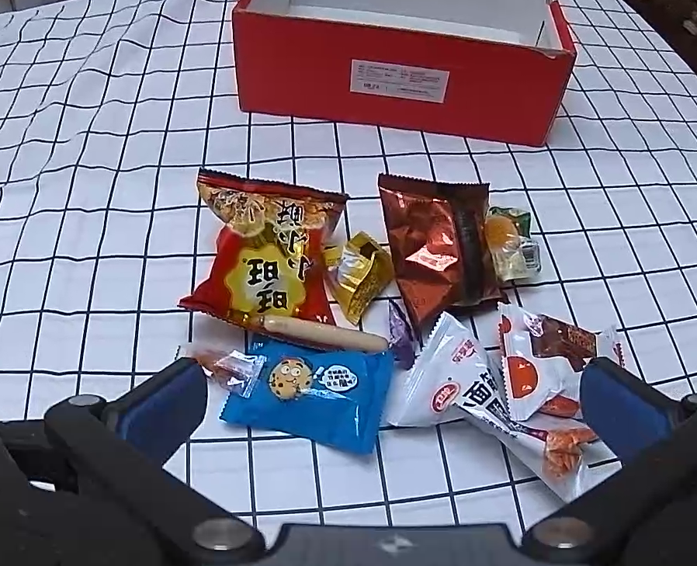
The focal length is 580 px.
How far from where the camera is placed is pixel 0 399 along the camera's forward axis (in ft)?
1.119

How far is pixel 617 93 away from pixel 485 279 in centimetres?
34.0

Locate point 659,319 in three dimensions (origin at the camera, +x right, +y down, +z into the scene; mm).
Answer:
(235, 32, 397)

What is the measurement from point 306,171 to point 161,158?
127 mm

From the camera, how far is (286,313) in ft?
1.204

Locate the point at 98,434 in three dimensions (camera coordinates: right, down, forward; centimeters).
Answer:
(-4.1, 2.5, 8.6)

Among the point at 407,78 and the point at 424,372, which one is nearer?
the point at 424,372

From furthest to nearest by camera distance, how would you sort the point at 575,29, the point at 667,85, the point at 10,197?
1. the point at 575,29
2. the point at 667,85
3. the point at 10,197

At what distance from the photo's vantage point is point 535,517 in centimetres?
31.7

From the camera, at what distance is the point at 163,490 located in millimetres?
73

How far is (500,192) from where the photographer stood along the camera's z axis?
0.465 meters

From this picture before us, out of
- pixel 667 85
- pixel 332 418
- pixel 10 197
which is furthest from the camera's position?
pixel 667 85

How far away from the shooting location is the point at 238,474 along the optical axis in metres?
0.329

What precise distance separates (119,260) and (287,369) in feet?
0.537

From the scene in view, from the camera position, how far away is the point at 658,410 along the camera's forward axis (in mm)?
98

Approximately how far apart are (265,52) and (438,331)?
270 millimetres

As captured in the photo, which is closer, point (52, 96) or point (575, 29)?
point (52, 96)

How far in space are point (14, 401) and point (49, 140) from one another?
10.22 inches

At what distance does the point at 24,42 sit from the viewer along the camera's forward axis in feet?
1.882

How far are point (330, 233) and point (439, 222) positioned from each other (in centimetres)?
7.5

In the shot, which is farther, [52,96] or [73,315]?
[52,96]

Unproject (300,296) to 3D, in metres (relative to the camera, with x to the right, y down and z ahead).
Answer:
(-0.030, 0.008, 0.364)

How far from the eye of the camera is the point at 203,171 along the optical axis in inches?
14.72
